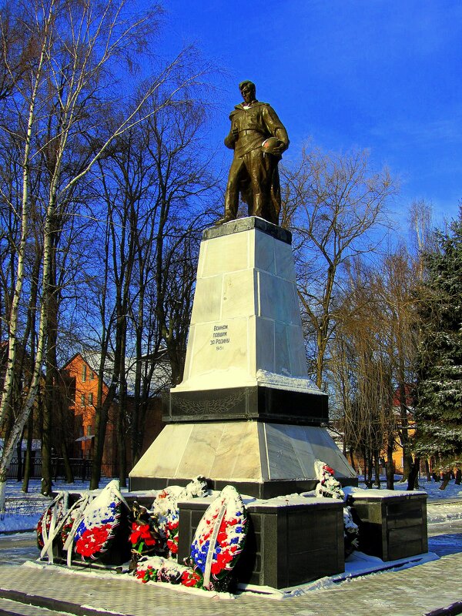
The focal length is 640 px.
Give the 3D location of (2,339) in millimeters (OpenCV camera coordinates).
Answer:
(-6630, 906, 18547)

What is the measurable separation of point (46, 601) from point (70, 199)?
10.9m

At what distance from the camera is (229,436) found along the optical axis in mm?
8070

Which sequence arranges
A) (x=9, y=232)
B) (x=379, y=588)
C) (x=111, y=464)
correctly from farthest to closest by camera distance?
(x=111, y=464) > (x=9, y=232) > (x=379, y=588)

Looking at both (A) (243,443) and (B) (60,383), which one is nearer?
(A) (243,443)

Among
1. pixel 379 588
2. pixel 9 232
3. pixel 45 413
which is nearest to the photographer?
pixel 379 588

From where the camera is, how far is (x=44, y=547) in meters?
7.87

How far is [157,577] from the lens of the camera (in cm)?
666

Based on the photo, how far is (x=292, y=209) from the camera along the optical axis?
2158 centimetres

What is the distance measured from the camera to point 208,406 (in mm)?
8539

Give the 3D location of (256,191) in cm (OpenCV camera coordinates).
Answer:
(40, -187, 1021)

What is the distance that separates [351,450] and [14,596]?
2644 centimetres

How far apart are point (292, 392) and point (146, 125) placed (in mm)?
16842

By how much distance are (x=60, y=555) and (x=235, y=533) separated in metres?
3.03

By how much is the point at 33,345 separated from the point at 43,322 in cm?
497

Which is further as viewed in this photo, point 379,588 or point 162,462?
point 162,462

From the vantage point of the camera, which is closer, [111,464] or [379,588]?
[379,588]

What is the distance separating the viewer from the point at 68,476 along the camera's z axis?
26.7 meters

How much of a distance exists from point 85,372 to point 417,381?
585 inches

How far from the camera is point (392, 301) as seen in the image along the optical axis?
20.0 m

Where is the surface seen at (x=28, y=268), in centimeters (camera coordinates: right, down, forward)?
(-687, -134, 2161)

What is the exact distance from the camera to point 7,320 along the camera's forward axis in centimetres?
1394

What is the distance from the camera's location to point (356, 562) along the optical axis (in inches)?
302
